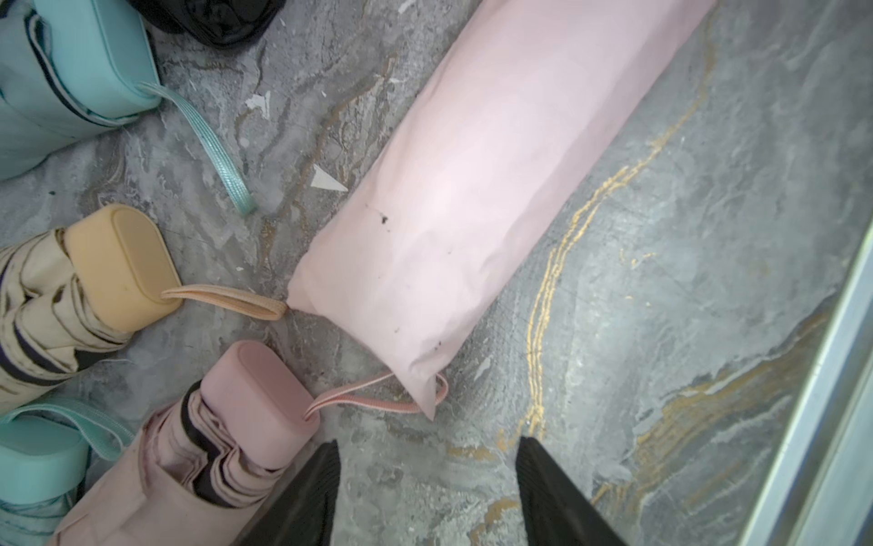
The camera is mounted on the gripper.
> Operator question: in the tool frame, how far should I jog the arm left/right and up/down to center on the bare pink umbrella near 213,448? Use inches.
3.6 inches left, then 1.2 inches down
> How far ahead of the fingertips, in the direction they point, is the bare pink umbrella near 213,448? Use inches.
around 0.9 inches
